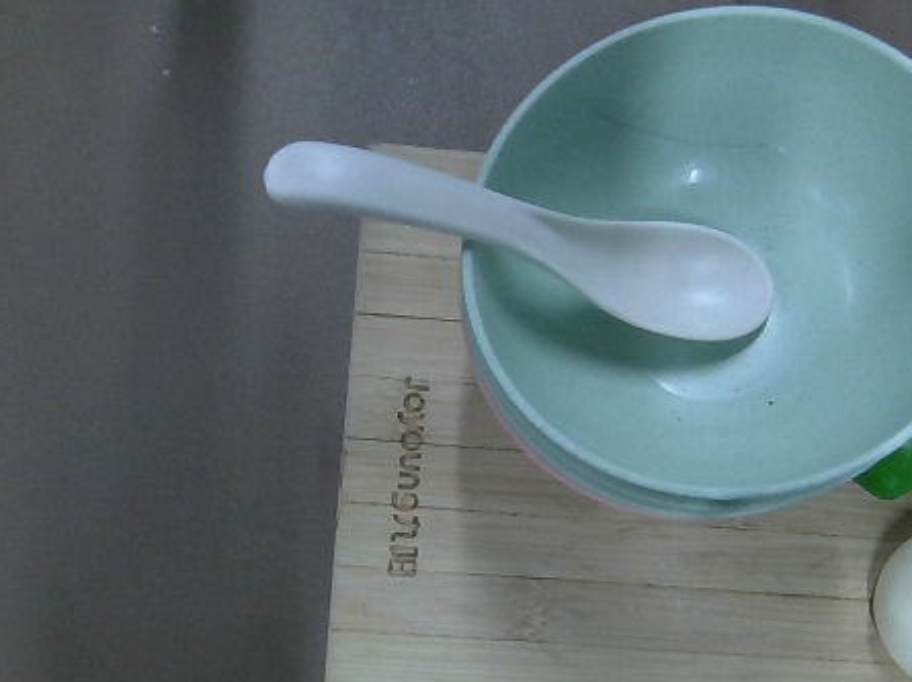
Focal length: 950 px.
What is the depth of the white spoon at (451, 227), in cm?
27.5
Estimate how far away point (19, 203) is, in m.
0.347
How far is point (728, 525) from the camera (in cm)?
34.6
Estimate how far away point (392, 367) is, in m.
0.339
